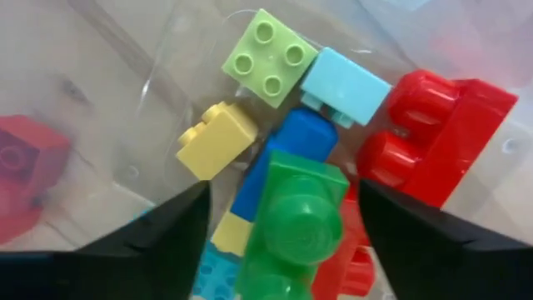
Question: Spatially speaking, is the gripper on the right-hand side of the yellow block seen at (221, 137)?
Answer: Yes

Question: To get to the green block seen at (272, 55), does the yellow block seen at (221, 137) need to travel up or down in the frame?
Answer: Up

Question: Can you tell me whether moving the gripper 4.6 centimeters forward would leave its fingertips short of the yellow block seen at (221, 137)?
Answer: No

